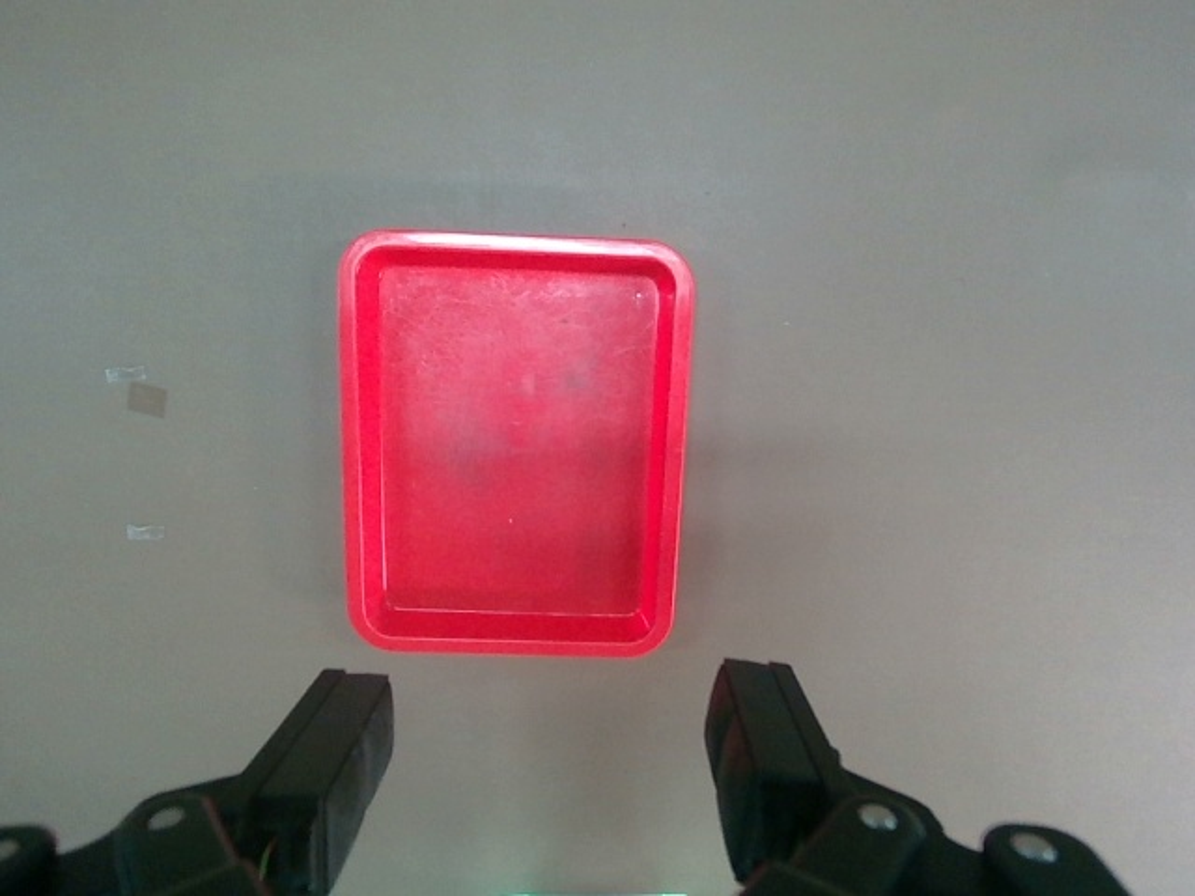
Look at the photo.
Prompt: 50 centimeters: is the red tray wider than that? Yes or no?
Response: No.

